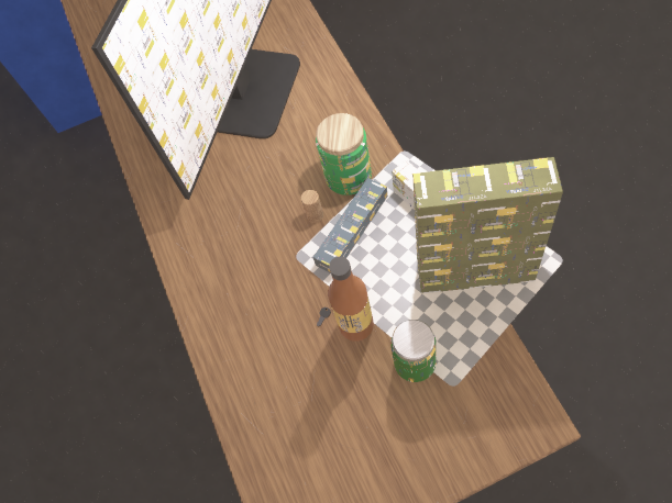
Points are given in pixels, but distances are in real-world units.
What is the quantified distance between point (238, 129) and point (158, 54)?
340 mm

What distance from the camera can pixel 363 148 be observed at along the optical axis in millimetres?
1190

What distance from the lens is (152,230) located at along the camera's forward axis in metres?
1.311

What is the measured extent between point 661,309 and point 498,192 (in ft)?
3.873

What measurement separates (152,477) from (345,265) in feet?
3.785

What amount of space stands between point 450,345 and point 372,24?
1656 millimetres

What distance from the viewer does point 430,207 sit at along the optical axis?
922mm

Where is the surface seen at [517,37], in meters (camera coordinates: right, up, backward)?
(0.631, 0.744, -2.356)

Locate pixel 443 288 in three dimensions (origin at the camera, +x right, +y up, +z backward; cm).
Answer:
(18.4, -6.3, -116.5)

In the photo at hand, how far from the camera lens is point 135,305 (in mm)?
2070

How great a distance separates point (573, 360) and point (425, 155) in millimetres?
787

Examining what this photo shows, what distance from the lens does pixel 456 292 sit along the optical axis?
46.16 inches

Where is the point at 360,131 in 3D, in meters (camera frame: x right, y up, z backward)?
(0.042, 0.207, -1.177)

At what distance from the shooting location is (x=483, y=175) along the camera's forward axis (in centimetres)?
93.4

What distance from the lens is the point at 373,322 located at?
1.158 meters

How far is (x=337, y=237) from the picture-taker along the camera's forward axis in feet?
3.975

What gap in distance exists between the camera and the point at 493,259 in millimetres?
1078
